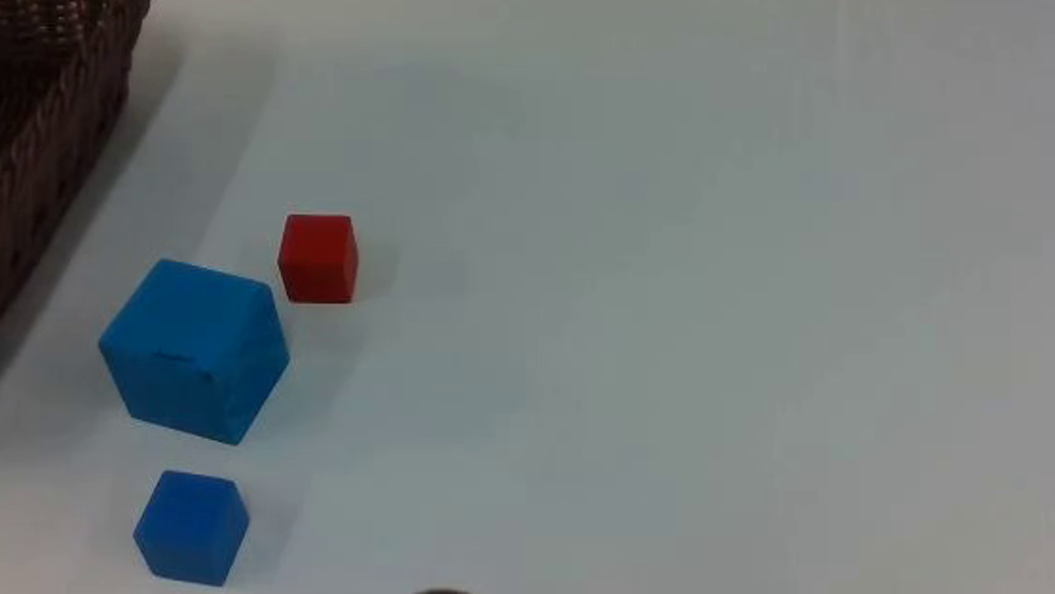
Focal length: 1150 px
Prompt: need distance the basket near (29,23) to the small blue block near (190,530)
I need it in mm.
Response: 336 mm

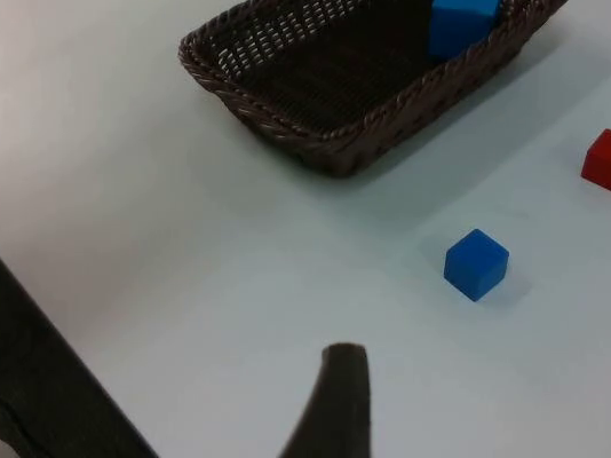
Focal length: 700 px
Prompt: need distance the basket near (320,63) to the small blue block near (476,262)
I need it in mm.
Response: 263 mm

